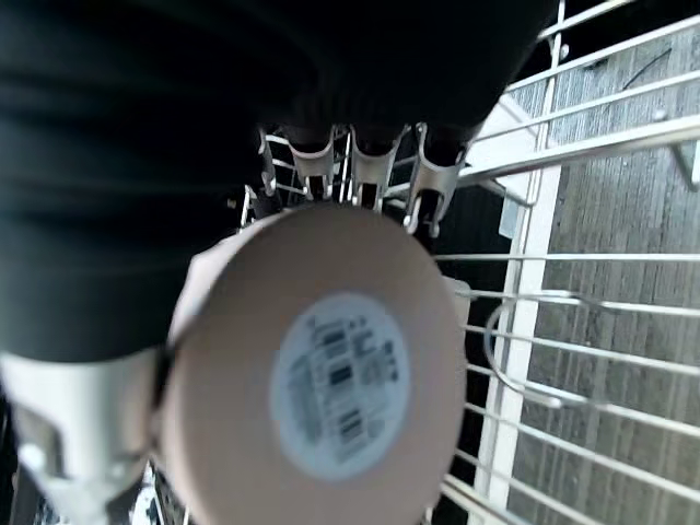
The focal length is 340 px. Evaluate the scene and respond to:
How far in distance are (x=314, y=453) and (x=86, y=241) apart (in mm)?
68

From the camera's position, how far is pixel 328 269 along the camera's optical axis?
89mm

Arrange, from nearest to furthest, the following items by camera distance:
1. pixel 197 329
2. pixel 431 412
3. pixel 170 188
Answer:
pixel 170 188, pixel 197 329, pixel 431 412

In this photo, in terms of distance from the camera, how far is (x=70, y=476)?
0.065 meters

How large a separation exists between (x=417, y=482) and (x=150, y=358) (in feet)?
0.272

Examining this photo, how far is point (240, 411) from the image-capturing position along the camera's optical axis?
0.077 m

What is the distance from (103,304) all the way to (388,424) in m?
0.077

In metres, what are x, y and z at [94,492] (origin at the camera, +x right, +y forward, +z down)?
(-0.047, 0.068, 0.042)

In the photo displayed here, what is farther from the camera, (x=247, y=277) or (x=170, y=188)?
(x=247, y=277)

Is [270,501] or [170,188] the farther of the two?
[270,501]

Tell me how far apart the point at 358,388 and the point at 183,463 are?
4.4 cm

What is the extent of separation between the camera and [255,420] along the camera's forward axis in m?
0.078

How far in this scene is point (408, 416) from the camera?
101 millimetres

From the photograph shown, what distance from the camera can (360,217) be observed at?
9.4 centimetres

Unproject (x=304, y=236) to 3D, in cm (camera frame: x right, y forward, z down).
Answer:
(-0.7, 8.6, -1.1)

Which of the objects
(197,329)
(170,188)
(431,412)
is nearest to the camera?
(170,188)

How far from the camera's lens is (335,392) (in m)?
0.089

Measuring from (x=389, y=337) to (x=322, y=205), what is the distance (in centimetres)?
4.2

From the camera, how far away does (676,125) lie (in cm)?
13.0

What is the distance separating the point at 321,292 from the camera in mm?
88

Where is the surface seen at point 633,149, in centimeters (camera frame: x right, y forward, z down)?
(12.6, 14.4, -5.4)

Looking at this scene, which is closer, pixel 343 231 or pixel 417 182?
pixel 343 231

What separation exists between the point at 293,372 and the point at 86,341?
4.2cm
